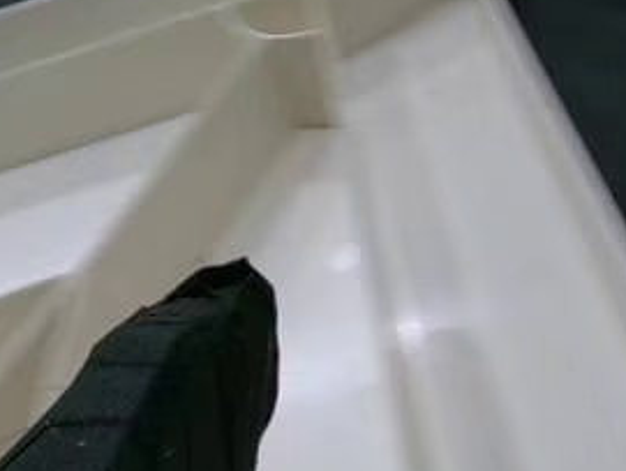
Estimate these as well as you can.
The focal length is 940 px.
[request] Looking at this photo, is the spot at 333,121 or the spot at 188,384 farther from where the picture was taken?
[reply] the spot at 333,121
[request] Depth estimate for the spot at 490,421, please. Give it in cm.
[reply] 17.8 cm
[request] Give an estimate of the distance between the spot at 333,121 and the spot at 490,421. Give it in cm.
[reply] 12.5 cm
[request] checking depth order, the spot at 497,356 or the spot at 160,365 nearer the camera?
[reply] the spot at 160,365
[request] The spot at 151,333 — depth, in cm?
[reply] 8.7 cm
